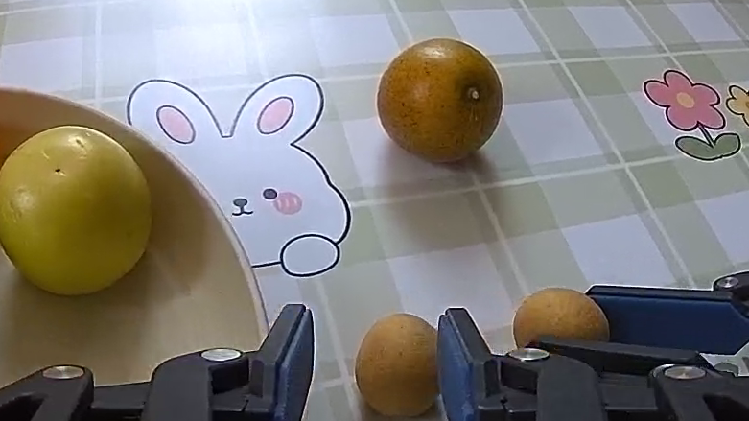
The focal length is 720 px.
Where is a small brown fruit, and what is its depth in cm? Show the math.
Pixel: (441, 92)
Edges: (385, 71), (496, 127)
Span in the image = √((496 - 385)² + (127 - 71)²) = 124 px
Real span ≈ 4.2 cm
Depth = focal length · real span / span in the image = 720 · 4.2 / 124 = 24.4 cm
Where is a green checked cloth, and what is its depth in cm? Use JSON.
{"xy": [718, 97], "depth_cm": 31.1}
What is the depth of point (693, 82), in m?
0.315
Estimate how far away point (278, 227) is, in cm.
22.9
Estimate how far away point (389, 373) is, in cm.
17.9
